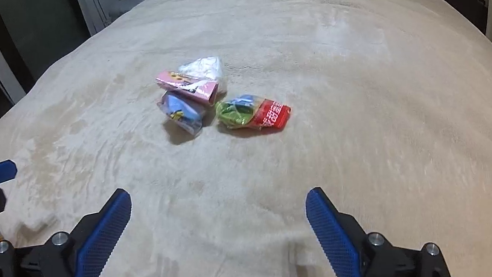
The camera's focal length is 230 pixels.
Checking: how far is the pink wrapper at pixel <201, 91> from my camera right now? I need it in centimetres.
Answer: about 23.0 cm
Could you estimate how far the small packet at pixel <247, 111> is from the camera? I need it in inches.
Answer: about 8.6 in
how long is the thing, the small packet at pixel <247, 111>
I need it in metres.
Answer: about 0.073 m
